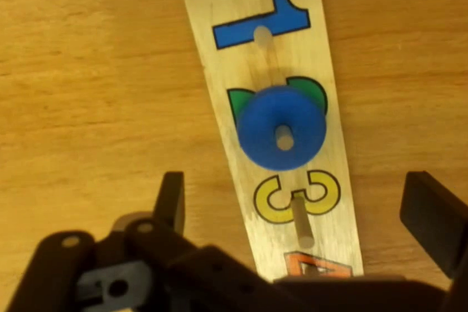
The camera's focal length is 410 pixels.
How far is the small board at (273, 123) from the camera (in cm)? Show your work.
Actual size: about 5.5 cm
Opposite edges: (220, 133), (339, 113)
Size in pixels = sqrt((339 - 220)^2 + (133 - 113)^2) = 121 px
Distance from the camera = focal length * actual size / size in pixels = 410 * 5.5 / 121 = 18.6 cm
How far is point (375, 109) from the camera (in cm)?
18.9
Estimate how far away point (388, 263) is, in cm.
22.1
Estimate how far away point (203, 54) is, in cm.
18.0
